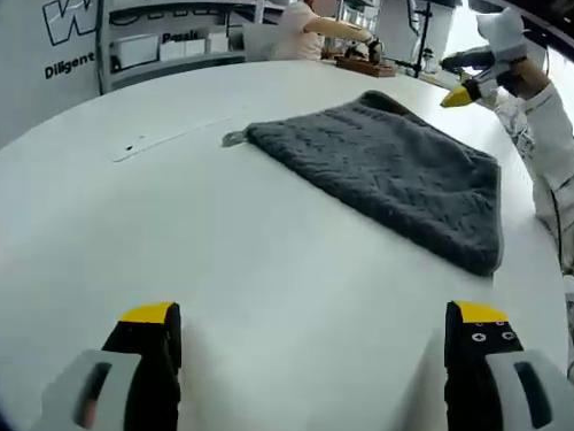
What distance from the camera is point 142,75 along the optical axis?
1.756 metres

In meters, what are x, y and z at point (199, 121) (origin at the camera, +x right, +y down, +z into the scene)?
(-0.152, -0.156, 0.370)

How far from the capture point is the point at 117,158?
0.894ft

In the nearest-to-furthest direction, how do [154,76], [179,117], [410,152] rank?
[410,152]
[179,117]
[154,76]

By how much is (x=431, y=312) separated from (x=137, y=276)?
217mm

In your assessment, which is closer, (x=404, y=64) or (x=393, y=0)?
(x=404, y=64)

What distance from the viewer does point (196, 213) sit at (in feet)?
0.683

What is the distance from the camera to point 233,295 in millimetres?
152

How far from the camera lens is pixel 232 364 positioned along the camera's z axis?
0.117 meters

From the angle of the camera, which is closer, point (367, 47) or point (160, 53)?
point (367, 47)

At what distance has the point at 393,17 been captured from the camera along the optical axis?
3.651 metres

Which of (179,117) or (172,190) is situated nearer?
(172,190)

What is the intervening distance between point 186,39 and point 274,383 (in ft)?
9.727

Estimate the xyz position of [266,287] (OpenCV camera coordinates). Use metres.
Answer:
(-0.014, 0.049, 0.159)

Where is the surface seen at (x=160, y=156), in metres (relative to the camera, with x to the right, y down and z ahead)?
(-0.167, -0.073, 0.279)

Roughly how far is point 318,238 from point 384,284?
6.4cm

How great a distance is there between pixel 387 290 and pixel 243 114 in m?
0.371

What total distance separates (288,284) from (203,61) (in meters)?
2.845

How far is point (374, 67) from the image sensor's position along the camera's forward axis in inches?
39.30

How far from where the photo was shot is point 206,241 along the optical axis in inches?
7.29

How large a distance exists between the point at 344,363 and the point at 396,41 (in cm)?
593.7

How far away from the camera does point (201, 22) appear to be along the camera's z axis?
1970 millimetres

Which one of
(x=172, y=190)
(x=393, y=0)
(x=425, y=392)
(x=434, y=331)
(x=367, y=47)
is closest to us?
(x=425, y=392)
